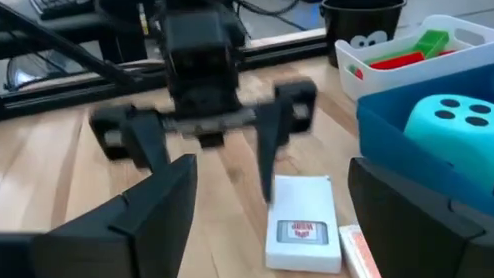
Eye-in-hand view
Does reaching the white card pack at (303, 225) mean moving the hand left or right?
My answer: right.
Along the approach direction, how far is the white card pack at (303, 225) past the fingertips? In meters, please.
Approx. 0.136 meters.
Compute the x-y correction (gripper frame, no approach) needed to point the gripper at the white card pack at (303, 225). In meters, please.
Go 0.042 meters to the right and 0.136 meters down.
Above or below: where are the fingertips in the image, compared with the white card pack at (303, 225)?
In the image, the fingertips are above the white card pack at (303, 225).
